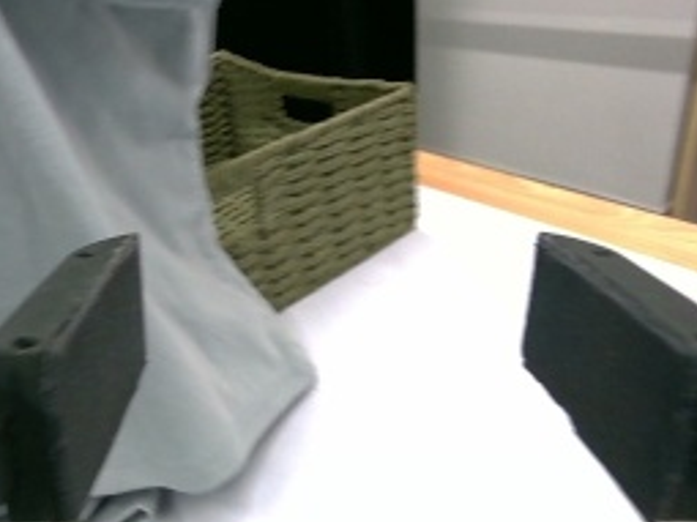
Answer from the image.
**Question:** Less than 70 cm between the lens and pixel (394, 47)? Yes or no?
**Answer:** No

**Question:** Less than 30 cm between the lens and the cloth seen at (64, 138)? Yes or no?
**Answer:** Yes

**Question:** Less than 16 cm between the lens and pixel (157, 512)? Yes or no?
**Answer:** No

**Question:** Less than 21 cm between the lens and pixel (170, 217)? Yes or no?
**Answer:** No

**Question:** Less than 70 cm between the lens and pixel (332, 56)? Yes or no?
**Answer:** No

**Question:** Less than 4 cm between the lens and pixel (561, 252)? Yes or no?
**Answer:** No

